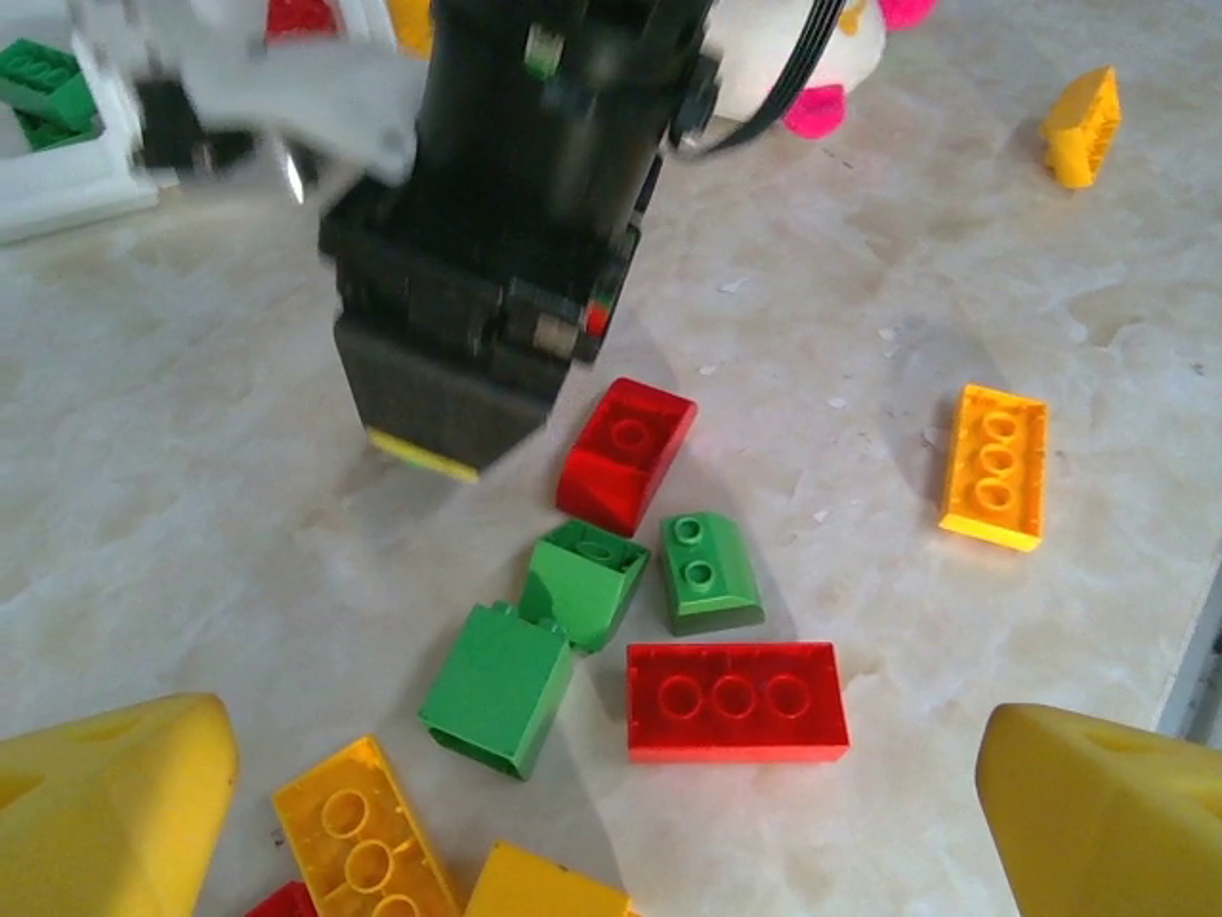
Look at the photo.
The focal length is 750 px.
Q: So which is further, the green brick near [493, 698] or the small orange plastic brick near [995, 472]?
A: The small orange plastic brick.
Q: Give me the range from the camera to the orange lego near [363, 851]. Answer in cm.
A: Roughly 21 cm.
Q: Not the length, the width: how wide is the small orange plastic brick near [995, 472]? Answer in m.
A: Roughly 0.03 m.
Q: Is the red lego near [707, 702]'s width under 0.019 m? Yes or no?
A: No.
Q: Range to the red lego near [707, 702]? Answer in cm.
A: Roughly 23 cm.
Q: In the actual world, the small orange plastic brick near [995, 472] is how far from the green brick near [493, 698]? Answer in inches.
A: Roughly 8 in.
